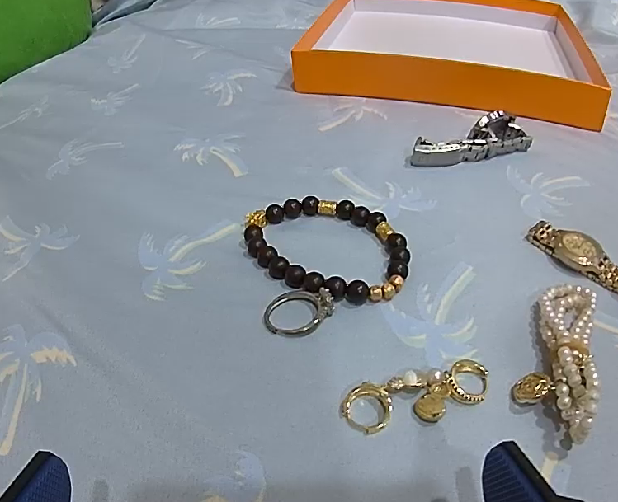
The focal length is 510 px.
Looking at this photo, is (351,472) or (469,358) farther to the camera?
(469,358)

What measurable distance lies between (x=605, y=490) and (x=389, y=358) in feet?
0.269

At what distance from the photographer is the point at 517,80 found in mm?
276

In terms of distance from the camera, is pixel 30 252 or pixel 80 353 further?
pixel 30 252

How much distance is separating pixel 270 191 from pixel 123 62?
0.848 ft

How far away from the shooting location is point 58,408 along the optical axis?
150mm

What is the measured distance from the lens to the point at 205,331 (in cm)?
17.4

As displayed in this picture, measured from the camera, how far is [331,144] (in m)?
0.271

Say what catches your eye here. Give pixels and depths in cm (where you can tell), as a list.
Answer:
- empty orange box (450,85): 29.5 cm
- black bead bracelet (273,262)
- silver ring (298,313)
- gold watch (574,250): 18.9 cm
- silver watch (471,143): 25.0 cm
- pearl bracelet (570,369)

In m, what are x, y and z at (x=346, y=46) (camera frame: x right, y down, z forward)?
(0.033, -0.168, 0.394)

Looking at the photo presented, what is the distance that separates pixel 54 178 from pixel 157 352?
160 mm

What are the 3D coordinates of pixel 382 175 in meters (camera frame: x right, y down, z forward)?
(0.036, -0.037, 0.245)

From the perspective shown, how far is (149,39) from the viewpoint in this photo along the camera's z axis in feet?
1.385

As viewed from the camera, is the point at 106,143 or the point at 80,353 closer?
the point at 80,353

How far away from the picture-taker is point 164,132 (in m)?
0.300

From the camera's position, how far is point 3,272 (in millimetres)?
207

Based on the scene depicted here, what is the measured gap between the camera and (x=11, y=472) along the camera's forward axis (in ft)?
0.427

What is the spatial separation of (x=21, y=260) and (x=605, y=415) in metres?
0.248
